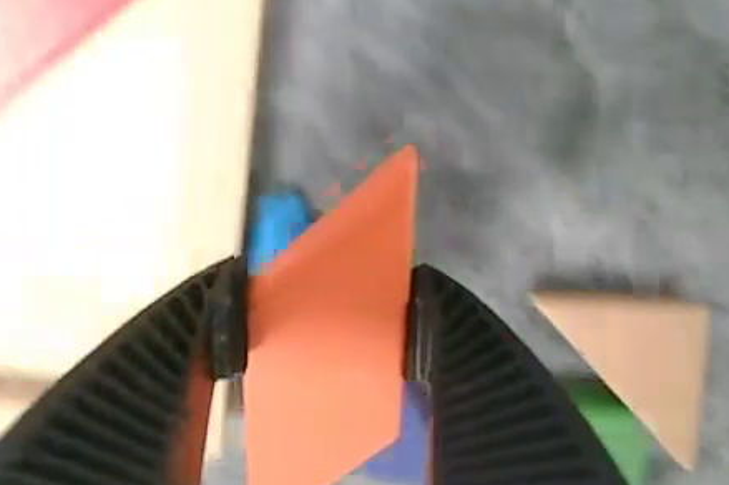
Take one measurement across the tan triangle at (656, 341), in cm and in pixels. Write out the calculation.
Real size ≈ 2.4 cm
Opposite edges: (609, 384), (700, 303)
Apparent size = √((700 − 609)² + (384 − 303)²) = 122 px
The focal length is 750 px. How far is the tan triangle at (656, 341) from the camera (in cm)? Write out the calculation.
Distance = focal length × real size / apparent size = 750 × 2.4 / 122 = 14.8 cm
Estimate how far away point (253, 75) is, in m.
0.129
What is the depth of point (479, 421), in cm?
9.2
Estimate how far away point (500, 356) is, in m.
0.104
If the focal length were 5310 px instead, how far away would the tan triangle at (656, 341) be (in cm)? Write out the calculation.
Distance = focal length × real size / apparent size = 5310 × 2.4 / 122 = 104.5 cm
